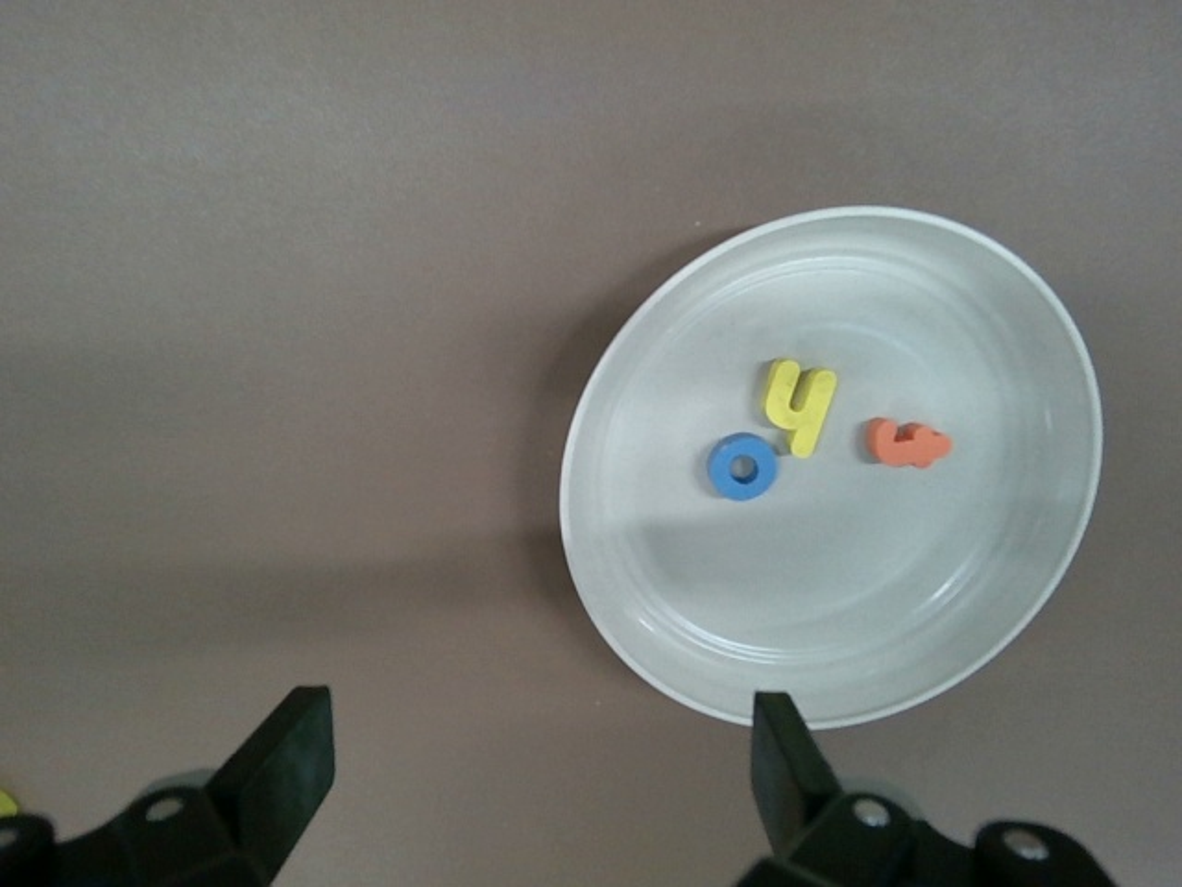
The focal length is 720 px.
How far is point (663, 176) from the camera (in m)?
0.246
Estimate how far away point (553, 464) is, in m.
0.273
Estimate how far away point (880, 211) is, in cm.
23.0
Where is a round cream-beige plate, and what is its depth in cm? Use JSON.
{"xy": [575, 485], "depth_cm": 25.2}
